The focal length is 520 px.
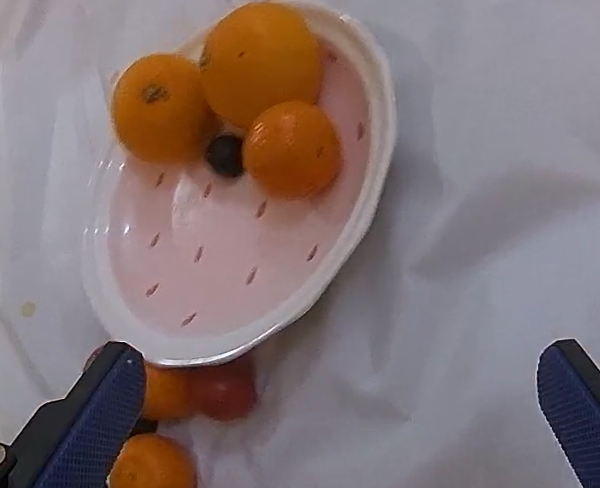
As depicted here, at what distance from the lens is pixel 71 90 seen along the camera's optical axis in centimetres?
37.6

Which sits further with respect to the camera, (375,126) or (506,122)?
(375,126)

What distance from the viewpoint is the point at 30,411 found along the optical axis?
0.981 feet

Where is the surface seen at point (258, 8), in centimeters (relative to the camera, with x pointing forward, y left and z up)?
(23.0, 2.1, 11.1)

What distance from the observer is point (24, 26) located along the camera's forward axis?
416 millimetres

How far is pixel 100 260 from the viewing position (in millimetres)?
284

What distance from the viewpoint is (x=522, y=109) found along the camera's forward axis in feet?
0.602

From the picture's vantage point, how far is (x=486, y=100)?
192 mm

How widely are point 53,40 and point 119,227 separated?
236 mm

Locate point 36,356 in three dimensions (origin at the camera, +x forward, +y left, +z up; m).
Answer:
(0.302, 0.170, -0.075)

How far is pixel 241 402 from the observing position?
8.70 inches

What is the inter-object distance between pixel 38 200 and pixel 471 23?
1.016ft

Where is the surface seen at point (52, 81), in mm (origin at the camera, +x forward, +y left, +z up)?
(393, 213, 132)

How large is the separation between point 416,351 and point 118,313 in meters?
0.155

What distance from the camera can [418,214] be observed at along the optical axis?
7.74 inches

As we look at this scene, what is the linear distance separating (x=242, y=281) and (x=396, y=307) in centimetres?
8.5

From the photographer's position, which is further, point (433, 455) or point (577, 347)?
point (433, 455)

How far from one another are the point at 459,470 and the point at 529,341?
50 mm

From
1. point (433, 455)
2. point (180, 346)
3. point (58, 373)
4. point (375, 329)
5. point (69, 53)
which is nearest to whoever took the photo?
point (433, 455)

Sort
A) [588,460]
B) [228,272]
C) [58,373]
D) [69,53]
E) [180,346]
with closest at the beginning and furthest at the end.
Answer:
[588,460] < [180,346] < [228,272] < [58,373] < [69,53]

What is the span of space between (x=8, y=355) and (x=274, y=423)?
219mm

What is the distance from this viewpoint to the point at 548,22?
183mm

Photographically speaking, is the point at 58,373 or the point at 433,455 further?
the point at 58,373
